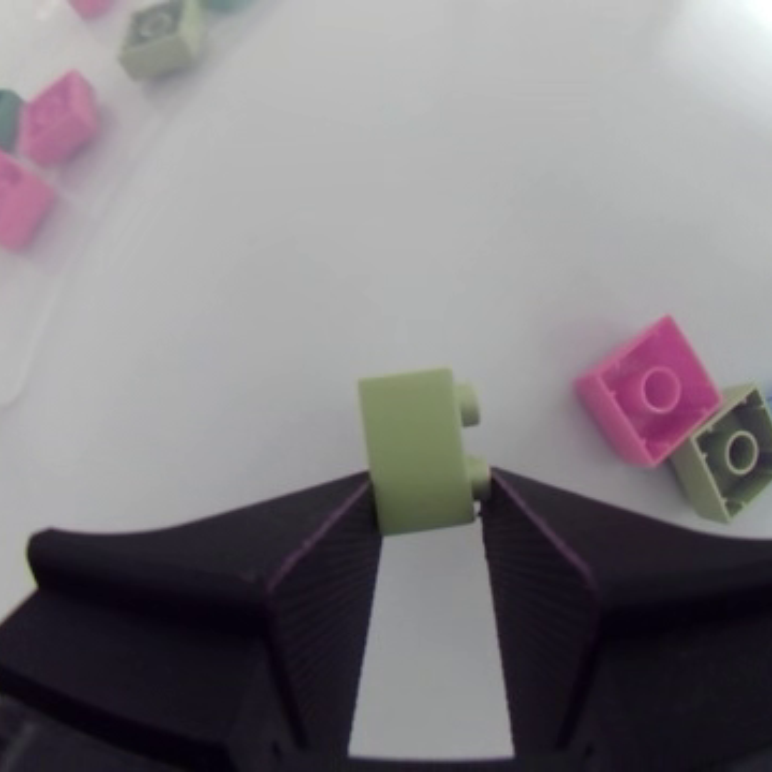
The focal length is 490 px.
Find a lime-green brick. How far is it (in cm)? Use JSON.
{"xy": [432, 479], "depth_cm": 8.9}
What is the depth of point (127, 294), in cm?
14.7
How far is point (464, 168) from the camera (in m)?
0.159
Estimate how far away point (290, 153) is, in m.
0.159
